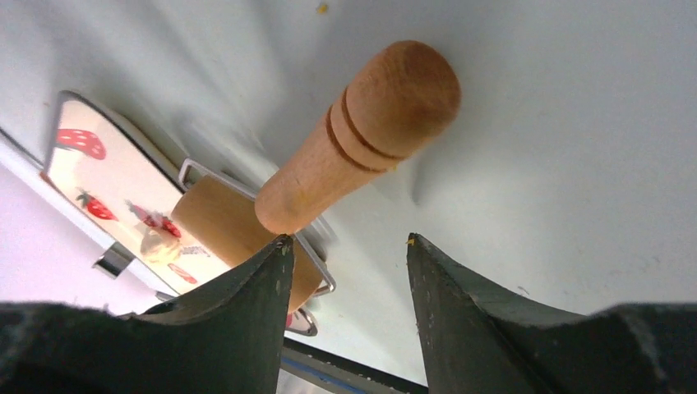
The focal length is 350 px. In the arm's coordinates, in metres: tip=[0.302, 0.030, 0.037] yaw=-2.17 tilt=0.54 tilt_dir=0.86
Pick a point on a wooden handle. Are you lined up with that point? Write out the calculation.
Wooden handle: pixel (393, 110)
Where the gripper would land: (377, 202)
Gap right in the picture ≈ 0.013 m
Gap up in the picture ≈ 0.067 m
Picture right, in the arm's axes = (cos(yaw), sin(yaw)) = (cos(-2.17), sin(-2.17)) = (-0.564, -0.826)
Picture up, in the arm's axes = (-sin(yaw), cos(yaw)) = (0.826, -0.564)
Move = gap right × picture right + gap up × picture up = 0.013 × (-0.564, -0.826) + 0.067 × (0.826, -0.564) = (0.048, -0.049) m
New position = tip + move = (0.302, 0.030) + (0.048, -0.049) = (0.350, -0.019) m
Length of the move = √(0.048² + (-0.049)²) = 0.069 m
Lined up (within 0.02 m)? 0.069 ≥ 0.02, so no
